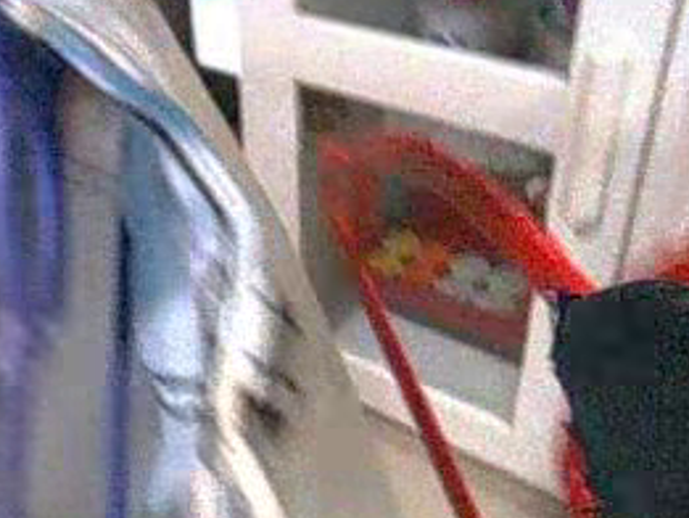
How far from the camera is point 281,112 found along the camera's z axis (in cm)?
95.5

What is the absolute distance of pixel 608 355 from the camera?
0.10m

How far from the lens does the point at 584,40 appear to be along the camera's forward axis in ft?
2.50

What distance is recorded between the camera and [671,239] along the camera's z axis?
814mm

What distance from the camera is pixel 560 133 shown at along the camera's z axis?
83.2 centimetres

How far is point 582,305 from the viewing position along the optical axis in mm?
110

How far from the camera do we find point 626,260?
84.2cm

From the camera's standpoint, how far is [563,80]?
817 millimetres
